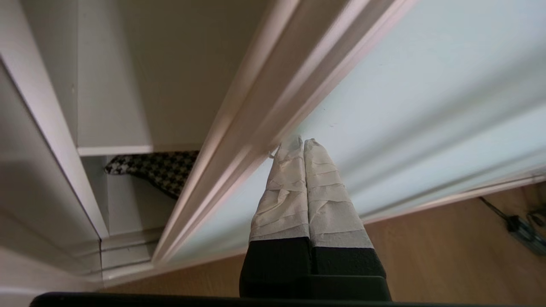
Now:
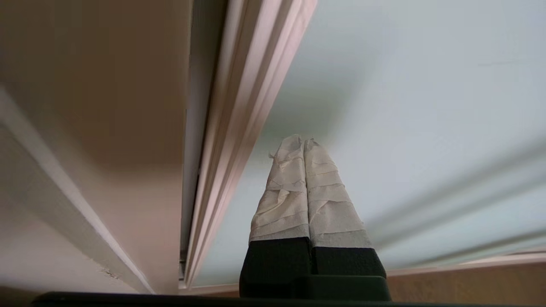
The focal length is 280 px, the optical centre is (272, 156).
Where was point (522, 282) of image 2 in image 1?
[435, 221]
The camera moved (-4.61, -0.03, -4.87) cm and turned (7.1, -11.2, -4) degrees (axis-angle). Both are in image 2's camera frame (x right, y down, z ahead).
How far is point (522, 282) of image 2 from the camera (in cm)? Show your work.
In image 1: (435, 221)
Lens distortion: small
Corrected for the turn = (435, 221) rotated by (-7.1, 11.2, 4) degrees = (521, 288)
Parallax in y = 288 - 282 = 6 px, too small to triangulate
Estimated depth ≈ 115.2 cm
